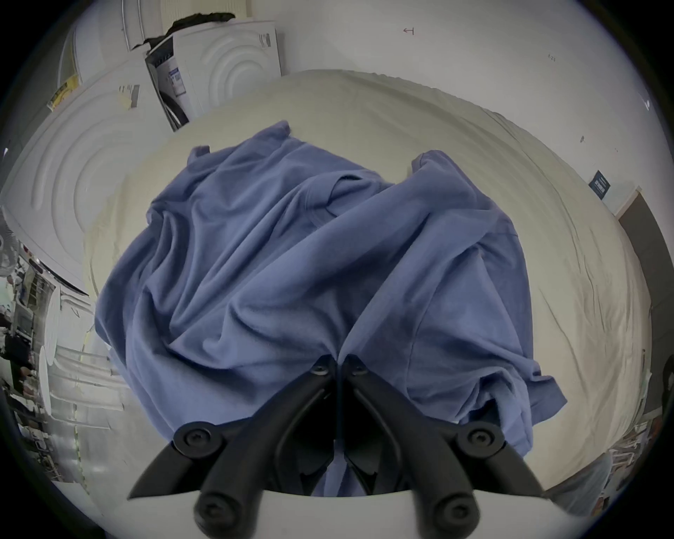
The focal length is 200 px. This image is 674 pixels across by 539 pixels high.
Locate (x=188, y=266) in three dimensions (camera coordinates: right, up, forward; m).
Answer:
(-0.144, 0.003, 0.159)

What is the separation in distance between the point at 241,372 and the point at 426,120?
42.8cm

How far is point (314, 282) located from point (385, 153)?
0.179m

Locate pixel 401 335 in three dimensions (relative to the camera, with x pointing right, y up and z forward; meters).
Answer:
(0.044, -0.046, 0.129)

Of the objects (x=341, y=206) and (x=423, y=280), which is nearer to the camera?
(x=423, y=280)

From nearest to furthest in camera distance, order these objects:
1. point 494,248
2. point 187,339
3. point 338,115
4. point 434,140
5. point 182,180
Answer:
point 187,339 → point 494,248 → point 182,180 → point 434,140 → point 338,115

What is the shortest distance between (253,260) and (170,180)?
216mm

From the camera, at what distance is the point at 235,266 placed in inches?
5.71

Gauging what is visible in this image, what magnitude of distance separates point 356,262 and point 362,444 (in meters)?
0.107

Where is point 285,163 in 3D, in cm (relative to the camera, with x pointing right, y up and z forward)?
(-5.3, 11.1, 18.3)

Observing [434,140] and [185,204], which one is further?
[434,140]

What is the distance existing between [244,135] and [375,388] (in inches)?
13.74

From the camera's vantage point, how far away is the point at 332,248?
12.7cm

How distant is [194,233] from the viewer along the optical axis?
0.550 feet

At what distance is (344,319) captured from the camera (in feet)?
0.440

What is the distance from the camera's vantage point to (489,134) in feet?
0.905

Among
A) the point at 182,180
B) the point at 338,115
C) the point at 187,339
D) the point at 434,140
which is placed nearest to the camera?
the point at 187,339

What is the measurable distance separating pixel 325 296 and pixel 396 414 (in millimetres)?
92

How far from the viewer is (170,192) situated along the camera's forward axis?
175 millimetres

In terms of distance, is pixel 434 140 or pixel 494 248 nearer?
pixel 494 248

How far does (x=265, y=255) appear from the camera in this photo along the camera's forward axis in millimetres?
154

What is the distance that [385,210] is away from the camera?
0.431 feet

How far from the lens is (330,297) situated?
0.137 metres
